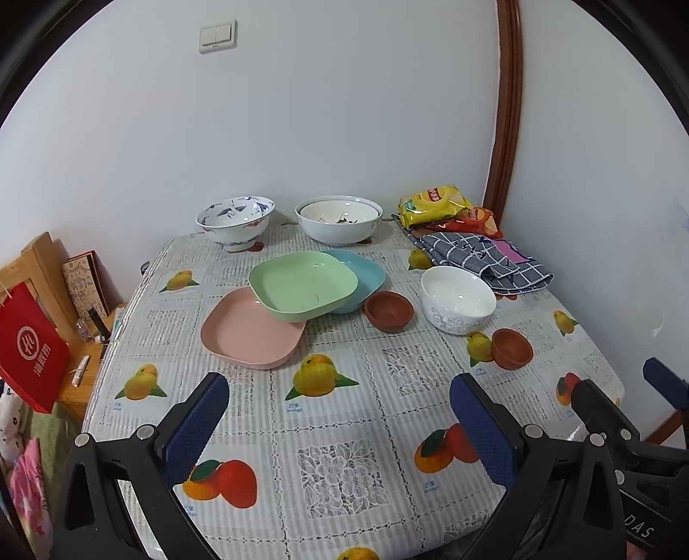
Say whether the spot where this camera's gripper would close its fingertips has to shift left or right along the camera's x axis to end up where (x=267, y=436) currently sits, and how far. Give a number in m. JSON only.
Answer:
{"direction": "left", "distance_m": 0.076}

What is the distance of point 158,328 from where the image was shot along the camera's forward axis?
354 mm

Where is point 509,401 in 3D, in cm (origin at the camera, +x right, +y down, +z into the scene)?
(22.1, 13.2, 27.7)

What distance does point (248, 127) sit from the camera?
501 mm

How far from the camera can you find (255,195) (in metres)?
0.61

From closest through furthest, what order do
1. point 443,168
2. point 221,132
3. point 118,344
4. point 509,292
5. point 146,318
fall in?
1. point 118,344
2. point 146,318
3. point 509,292
4. point 221,132
5. point 443,168

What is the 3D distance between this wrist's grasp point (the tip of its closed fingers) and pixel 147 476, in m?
0.10

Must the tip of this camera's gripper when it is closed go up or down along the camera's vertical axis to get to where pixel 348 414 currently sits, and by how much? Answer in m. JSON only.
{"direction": "down", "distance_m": 0.091}

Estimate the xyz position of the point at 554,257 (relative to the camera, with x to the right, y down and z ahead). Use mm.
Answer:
(587, -116, 542)

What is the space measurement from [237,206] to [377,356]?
0.49m

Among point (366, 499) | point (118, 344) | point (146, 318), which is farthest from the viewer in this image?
point (146, 318)

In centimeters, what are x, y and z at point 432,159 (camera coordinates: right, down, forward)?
(25.9, -39.5, 63.8)

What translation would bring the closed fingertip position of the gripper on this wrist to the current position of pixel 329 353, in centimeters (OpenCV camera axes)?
(-1.3, 3.4, 21.0)

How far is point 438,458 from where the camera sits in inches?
9.04

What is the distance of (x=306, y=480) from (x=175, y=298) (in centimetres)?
37.2

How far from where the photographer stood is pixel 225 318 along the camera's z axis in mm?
368

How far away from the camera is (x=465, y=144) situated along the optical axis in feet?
2.03

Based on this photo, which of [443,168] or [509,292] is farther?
[443,168]

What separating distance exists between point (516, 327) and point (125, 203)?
945 millimetres

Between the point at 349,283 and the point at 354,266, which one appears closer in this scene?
the point at 349,283

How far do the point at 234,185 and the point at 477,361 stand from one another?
637mm

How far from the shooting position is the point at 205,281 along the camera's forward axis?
45.1cm

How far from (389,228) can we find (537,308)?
402 millimetres

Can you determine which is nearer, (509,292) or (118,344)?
(118,344)

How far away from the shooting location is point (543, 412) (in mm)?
258

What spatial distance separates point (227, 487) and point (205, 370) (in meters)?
0.16

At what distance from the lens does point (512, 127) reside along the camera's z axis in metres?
0.54
